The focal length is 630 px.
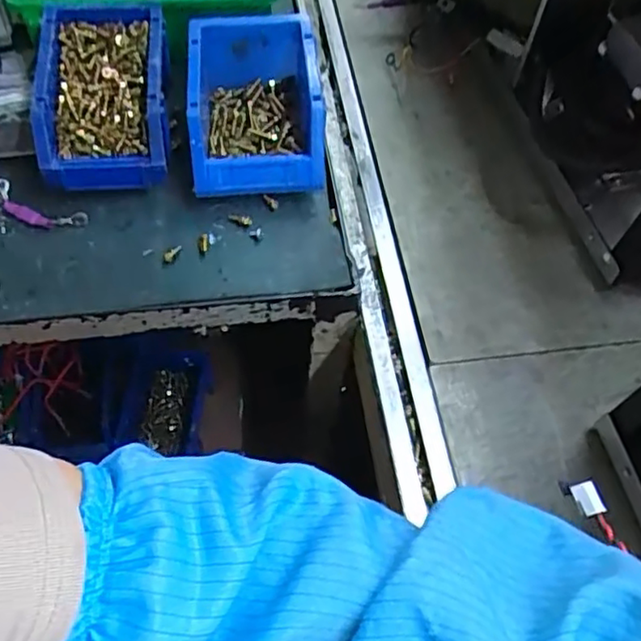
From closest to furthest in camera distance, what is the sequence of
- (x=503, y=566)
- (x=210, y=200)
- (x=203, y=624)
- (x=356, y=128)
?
(x=203, y=624) < (x=503, y=566) < (x=210, y=200) < (x=356, y=128)

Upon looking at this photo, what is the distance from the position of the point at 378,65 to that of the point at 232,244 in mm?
302

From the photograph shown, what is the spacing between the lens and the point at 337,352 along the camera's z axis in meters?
0.582

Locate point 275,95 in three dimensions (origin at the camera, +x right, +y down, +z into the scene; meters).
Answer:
(-0.042, -0.208, 0.580)

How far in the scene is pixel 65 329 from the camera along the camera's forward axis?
48.6 cm

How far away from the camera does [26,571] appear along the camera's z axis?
0.627 ft

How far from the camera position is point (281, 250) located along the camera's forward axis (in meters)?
0.517

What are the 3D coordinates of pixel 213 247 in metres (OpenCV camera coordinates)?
(-0.089, -0.061, 0.517)

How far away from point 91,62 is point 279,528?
453 mm

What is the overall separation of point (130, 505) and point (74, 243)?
0.345 metres

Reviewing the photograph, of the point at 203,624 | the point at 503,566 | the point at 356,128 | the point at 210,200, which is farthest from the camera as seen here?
the point at 356,128

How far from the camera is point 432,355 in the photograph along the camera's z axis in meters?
0.501

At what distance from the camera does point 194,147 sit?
498 mm

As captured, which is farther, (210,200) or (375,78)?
(375,78)

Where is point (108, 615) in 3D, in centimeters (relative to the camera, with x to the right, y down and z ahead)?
(-6.9, 9.7, 20.4)

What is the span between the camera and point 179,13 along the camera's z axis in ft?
1.815

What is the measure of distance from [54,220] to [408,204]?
0.310m

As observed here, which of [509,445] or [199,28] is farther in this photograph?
[199,28]

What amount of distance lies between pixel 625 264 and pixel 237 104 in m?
0.363

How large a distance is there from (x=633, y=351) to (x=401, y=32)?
416 mm

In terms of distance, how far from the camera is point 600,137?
1.732ft

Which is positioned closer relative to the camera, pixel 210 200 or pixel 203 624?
pixel 203 624

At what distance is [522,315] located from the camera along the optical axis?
1.713ft
